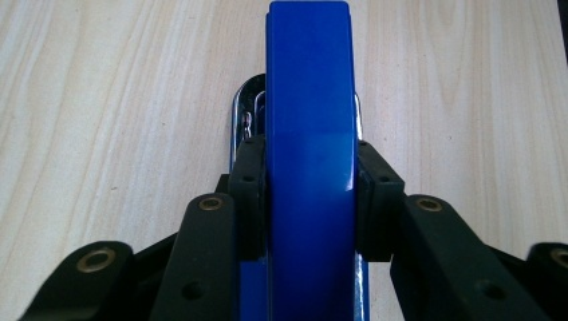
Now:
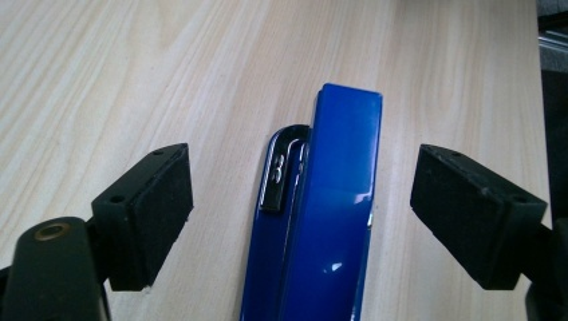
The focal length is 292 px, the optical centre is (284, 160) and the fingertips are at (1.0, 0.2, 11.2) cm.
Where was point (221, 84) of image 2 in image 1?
[192, 27]
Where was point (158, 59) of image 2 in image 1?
[115, 7]
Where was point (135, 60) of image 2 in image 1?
[88, 12]
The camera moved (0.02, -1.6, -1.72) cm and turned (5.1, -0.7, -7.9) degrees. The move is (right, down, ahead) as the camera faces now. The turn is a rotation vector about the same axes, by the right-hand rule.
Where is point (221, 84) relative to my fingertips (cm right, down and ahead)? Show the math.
In image 1: (192, 27)
Lens distortion: small
Corrected for the turn = (192, 27) rotated by (-5.1, 0.7, 7.9) degrees = (216, 47)
Parallax in y = 47 - 84 = -37 px
Pixels from centre = 47 - 160 = -113 px
Depth = (focal length · move down - pixels from centre · move ahead) / parallax = (292 · (-1.6) - (-113) · (-1.72)) / (-37) = (-467.2 - 194.36) / (-37) = -661.56 / (-37) = 17.9 cm
Right of the camera = (x - centre x) · depth / focal length = (221 - 284) · 17.9 / 292 = -3.9 cm
Down from the camera = (y - centre y) · depth / focal length = (84 - 160) · 17.9 / 292 = -4.7 cm
From the fingertips = (right, down, depth) - fingertips = (-3.9, -4.7, 17.9) - (1.0, 0.2, 11.2) = (-4.9, -4.9, 6.7) cm
Between the fingers? no
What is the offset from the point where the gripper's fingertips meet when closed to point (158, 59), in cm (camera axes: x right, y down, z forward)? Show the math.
In image 1: (115, 7)
Lens distortion: small
Corrected for the turn = (115, 7) rotated by (-5.1, 0.7, 7.9) degrees = (147, 19)
Parallax in y = 19 - 59 = -40 px
Pixels from centre = 19 - 160 = -141 px
Depth = (focal length · move down - pixels from centre · move ahead) / parallax = (292 · (-1.6) - (-141) · (-1.72)) / (-40) = (-467.2 - 242.52) / (-40) = -709.72 / (-40) = 17.7 cm
Right of the camera = (x - centre x) · depth / focal length = (158 - 284) · 17.7 / 292 = -7.6 cm
Down from the camera = (y - centre y) · depth / focal length = (59 - 160) · 17.7 / 292 = -6.1 cm
From the fingertips = (right, down, depth) - fingertips = (-7.6, -6.1, 17.7) - (1.0, 0.2, 11.2) = (-8.6, -6.3, 6.5) cm
Between the fingers? no
